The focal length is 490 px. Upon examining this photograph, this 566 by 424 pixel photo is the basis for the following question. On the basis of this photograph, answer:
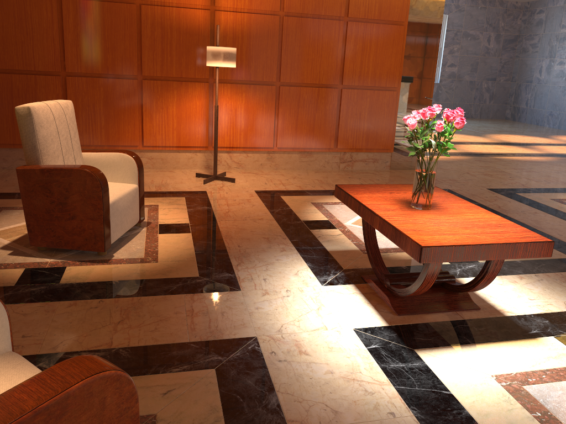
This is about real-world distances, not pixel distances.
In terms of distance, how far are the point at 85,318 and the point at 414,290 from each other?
170 cm

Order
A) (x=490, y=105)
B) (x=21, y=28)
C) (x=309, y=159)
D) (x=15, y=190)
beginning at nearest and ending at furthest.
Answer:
(x=15, y=190) < (x=21, y=28) < (x=309, y=159) < (x=490, y=105)

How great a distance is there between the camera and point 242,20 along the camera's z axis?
18.4 feet

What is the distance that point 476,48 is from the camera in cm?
1456

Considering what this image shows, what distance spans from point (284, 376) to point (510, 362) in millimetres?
1077

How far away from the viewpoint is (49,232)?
3205mm

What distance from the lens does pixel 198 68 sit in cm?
564

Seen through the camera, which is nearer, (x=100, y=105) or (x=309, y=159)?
(x=100, y=105)

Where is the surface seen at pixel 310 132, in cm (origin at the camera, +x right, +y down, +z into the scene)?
(34, -75, 616)

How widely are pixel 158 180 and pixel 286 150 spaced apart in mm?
1673

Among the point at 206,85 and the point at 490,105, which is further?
the point at 490,105

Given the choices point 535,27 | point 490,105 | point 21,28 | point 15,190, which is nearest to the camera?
point 15,190

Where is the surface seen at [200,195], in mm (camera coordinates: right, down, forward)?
(-812, 32, 4842)

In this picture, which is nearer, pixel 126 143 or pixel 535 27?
pixel 126 143

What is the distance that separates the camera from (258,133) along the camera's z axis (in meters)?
6.01

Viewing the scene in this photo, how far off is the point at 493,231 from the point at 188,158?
4138 millimetres

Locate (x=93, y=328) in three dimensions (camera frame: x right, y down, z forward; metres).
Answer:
(-0.93, 0.67, 2.40)

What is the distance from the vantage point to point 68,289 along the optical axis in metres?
2.77

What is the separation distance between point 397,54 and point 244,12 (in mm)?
1988

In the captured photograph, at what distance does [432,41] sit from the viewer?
6270mm

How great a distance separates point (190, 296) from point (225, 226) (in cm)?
126

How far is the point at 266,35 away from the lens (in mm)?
5730

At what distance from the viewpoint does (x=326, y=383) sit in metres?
2.07
